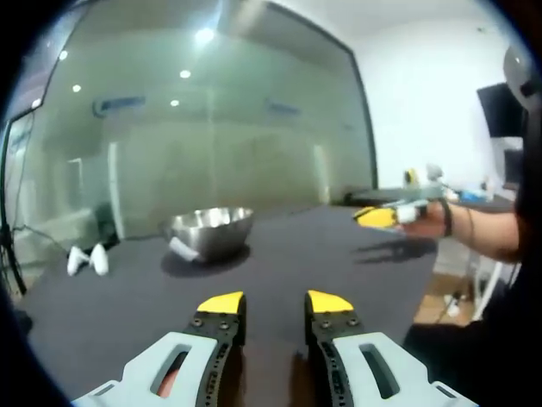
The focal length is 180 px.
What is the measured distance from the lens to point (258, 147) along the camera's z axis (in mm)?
808

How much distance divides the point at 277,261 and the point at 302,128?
802 millimetres

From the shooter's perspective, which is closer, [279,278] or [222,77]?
[279,278]

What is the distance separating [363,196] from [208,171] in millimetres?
928

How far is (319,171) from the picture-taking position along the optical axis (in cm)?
100.2

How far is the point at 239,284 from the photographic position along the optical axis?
261mm

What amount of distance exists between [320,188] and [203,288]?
0.89m

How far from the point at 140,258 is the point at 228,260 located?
0.25 m

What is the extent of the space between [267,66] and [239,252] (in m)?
0.93

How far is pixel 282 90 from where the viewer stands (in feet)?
2.76

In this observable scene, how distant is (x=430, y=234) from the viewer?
0.801 feet

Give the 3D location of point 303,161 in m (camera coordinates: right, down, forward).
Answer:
(0.173, -0.222, 0.941)

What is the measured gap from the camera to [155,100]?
53.9 centimetres

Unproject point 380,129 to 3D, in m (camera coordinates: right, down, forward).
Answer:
(0.877, -0.600, 1.196)

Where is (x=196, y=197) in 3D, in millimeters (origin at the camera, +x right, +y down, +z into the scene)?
(-298, -27, 694)

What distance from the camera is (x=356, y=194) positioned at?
117.4 centimetres

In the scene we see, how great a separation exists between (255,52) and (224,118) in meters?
0.46

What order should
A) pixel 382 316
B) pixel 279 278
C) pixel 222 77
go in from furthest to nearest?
pixel 222 77
pixel 279 278
pixel 382 316

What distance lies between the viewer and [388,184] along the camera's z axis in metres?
1.26

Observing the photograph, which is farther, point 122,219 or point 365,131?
point 365,131

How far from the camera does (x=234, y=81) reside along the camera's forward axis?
707mm

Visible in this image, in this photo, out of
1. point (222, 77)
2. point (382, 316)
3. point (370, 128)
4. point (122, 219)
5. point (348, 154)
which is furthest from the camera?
point (370, 128)

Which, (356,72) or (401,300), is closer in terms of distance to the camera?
(401,300)
